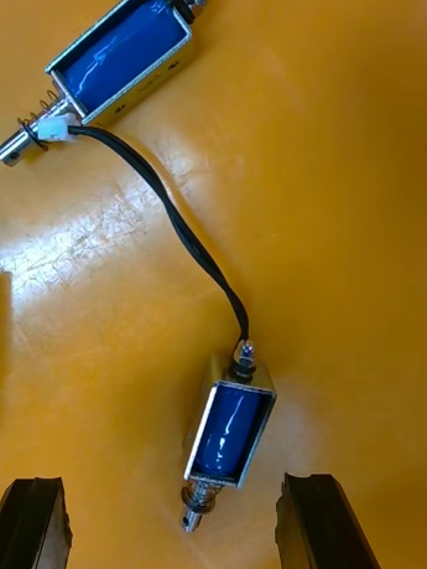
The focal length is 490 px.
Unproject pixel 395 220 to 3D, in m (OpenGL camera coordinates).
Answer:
(0.044, 0.016, -0.120)

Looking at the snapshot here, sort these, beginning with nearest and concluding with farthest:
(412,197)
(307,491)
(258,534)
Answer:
(307,491) → (412,197) → (258,534)

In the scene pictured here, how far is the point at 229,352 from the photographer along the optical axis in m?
0.128

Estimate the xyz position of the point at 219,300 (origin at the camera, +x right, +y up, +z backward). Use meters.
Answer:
(0.001, -0.004, -0.125)

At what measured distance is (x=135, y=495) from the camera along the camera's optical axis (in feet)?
0.455

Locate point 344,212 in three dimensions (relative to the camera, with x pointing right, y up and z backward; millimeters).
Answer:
(32, 17, -119)

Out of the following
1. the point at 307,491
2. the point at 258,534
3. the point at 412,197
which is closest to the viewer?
the point at 307,491

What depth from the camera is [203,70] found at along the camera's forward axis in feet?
0.366

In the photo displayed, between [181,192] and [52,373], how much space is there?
60mm

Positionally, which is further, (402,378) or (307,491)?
(402,378)

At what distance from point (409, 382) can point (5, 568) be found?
0.101 metres

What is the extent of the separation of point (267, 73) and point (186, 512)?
0.383ft

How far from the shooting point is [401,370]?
0.129m

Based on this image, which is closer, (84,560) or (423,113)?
(423,113)

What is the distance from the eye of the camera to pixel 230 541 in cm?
14.2

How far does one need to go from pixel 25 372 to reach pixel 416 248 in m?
0.106

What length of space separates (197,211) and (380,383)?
0.213 ft

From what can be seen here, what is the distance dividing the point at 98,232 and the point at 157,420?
5.3 cm

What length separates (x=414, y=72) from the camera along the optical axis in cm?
11.2

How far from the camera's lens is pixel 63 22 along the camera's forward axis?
109 millimetres

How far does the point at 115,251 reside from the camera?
0.122 meters

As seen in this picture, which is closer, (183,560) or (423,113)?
(423,113)

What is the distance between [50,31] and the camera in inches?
4.31
